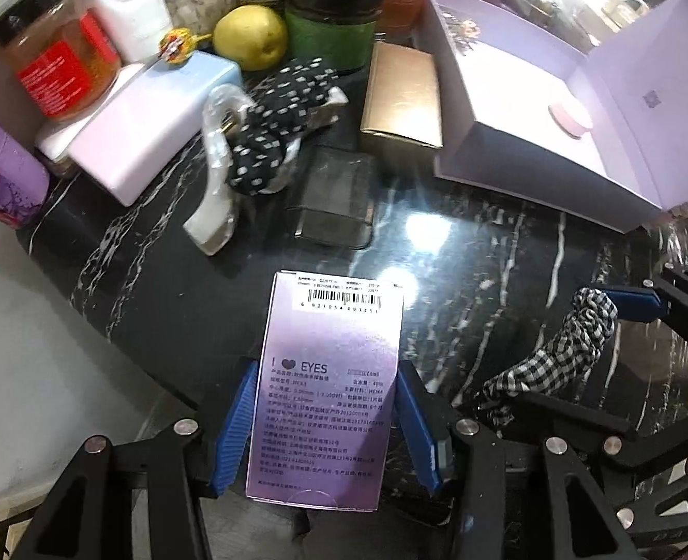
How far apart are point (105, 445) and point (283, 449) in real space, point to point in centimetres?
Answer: 6.1 cm
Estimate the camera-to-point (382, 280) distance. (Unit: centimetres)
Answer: 17.5 cm
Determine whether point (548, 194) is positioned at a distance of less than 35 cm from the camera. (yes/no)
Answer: Yes
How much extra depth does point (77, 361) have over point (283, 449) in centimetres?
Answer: 23.3 cm
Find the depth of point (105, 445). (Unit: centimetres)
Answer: 5.8 cm
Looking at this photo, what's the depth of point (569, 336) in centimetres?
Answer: 11.4 cm
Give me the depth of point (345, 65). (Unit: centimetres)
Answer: 20.6 cm
